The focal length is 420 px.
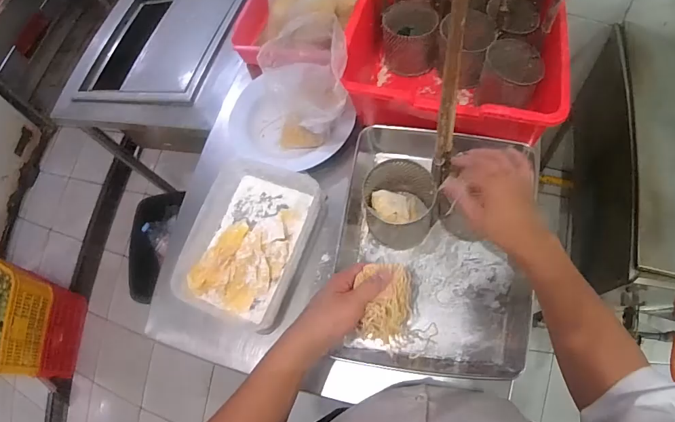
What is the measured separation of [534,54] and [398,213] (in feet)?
1.158

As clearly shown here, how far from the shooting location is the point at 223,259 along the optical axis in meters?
0.615

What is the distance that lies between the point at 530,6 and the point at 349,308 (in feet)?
2.109

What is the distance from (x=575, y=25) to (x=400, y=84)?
55.1 cm

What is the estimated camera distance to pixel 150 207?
1.239m

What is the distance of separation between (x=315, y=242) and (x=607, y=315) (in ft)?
1.426

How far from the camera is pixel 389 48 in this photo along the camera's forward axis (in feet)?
2.437

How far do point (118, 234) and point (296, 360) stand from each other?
1.610 m

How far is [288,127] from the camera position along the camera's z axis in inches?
27.36

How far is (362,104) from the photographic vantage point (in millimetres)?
678

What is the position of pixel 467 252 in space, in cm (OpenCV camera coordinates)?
(19.6, 6.3, 60.9)

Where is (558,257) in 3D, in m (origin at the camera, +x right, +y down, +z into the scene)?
(0.235, 0.050, 0.401)

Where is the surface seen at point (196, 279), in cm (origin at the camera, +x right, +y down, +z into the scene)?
(-21.9, 10.3, 61.2)

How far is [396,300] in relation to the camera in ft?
1.577

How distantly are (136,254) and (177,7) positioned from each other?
29.27 inches

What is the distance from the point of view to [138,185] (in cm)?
179.9

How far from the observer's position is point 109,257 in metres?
1.679

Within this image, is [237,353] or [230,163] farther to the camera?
[230,163]

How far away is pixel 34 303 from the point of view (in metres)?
1.306
